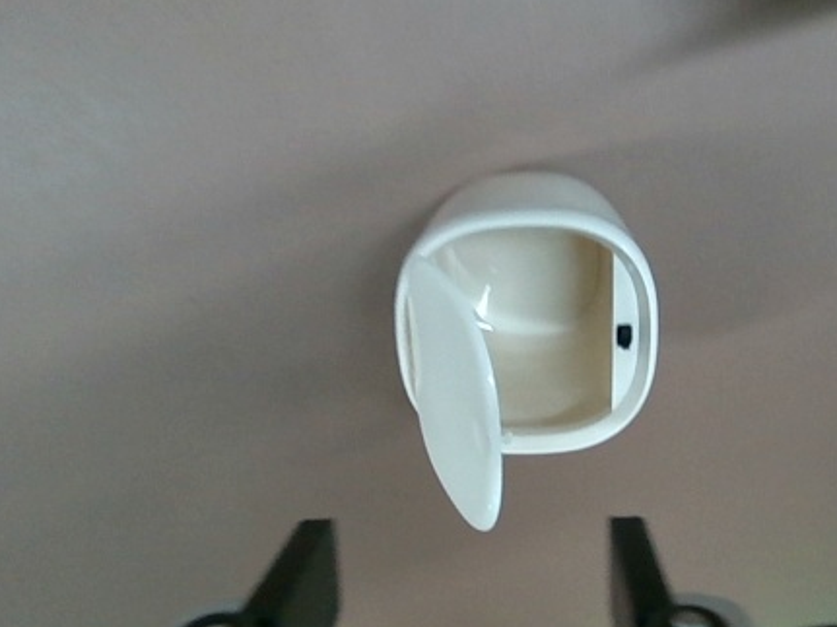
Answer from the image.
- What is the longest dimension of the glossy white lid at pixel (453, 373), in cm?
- It measures roughly 13.4 centimeters.
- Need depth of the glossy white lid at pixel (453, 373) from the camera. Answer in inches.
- The camera is 15.1 inches from the glossy white lid at pixel (453, 373).
